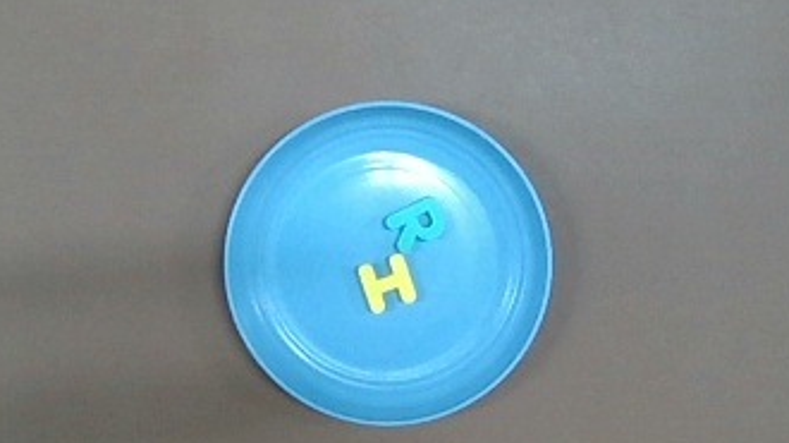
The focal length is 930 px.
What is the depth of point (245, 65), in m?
0.569
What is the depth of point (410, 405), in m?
0.574
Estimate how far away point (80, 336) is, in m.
0.591
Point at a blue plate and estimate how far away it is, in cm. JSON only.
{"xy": [390, 243], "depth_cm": 57.3}
